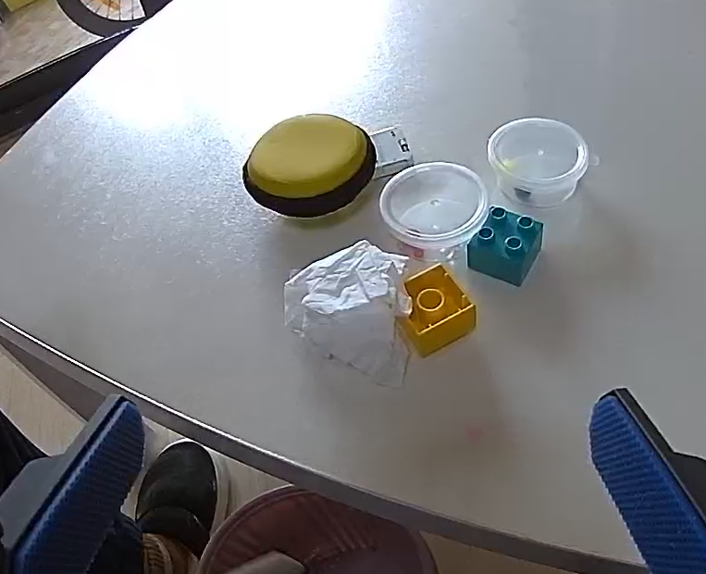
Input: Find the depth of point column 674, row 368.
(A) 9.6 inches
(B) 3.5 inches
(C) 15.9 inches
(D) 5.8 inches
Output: (A) 9.6 inches
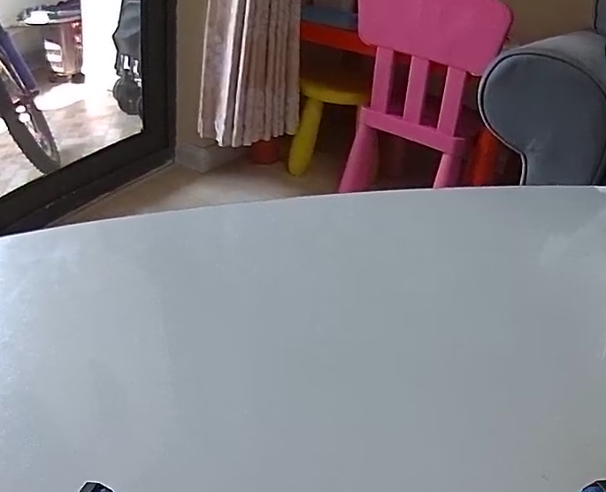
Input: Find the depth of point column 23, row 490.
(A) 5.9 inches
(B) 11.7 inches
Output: (B) 11.7 inches
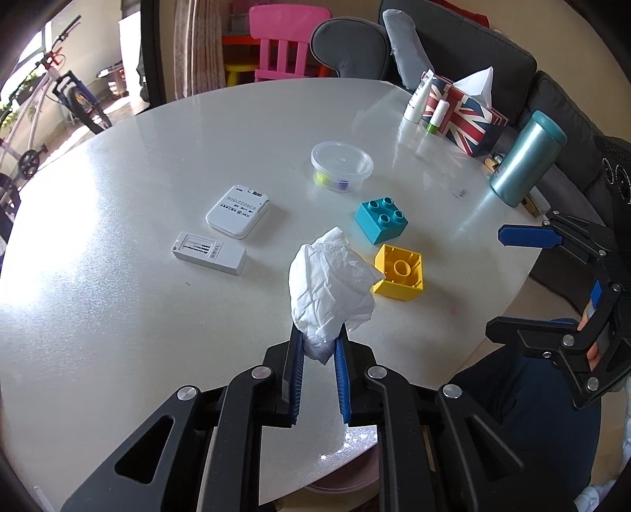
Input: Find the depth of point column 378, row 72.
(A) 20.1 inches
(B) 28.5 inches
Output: (A) 20.1 inches
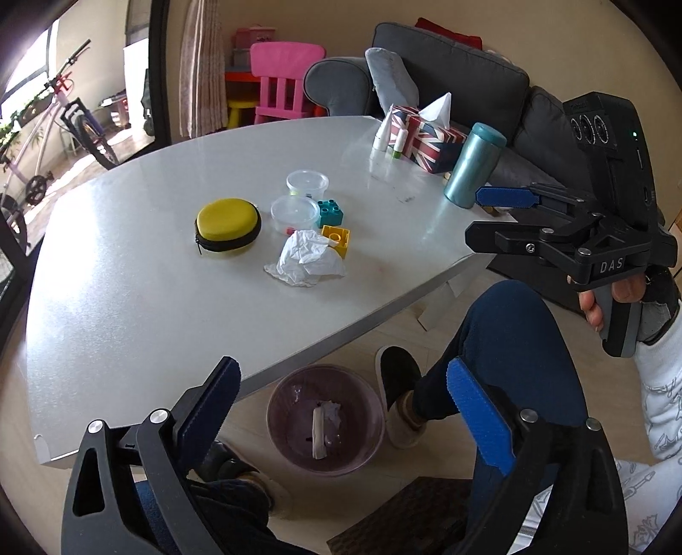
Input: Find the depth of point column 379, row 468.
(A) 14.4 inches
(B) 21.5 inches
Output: (B) 21.5 inches
